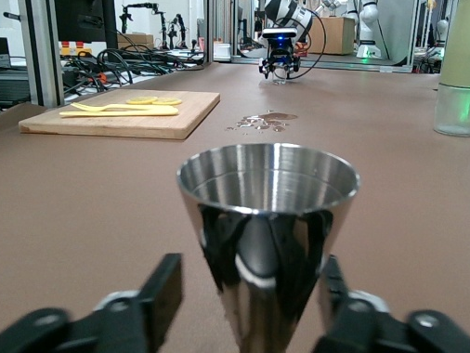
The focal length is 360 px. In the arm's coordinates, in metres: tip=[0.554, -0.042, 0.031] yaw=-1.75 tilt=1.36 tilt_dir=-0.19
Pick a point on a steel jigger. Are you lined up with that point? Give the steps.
Steel jigger: at (267, 232)
Where the gripper would land if lowered vertically: (250, 347)
Gap right in the image ≈ 0.007 m
Gap up in the image ≈ -0.069 m (measured parallel to the ground, though from here the point appears above the landing spot)
Image right, in the arm's axes = (cos(yaw), sin(yaw)) = (cos(-1.75), sin(-1.75)) = (-0.178, -0.984)
Image up, in the arm's axes = (-sin(yaw), cos(yaw)) = (0.984, -0.178)
Move = gap right · image right + gap up · image up = 0.007 · (-0.178, -0.984) + (-0.069) · (0.984, -0.178) = (-0.069, 0.005) m
New position = tip + move = (0.554, -0.042) + (-0.069, 0.005) = (0.485, -0.037) m
Length of the move = √((-0.069)² + 0.005²) = 0.069 m
Lined up (within 0.02 m)? 0.069 ≥ 0.02, so no
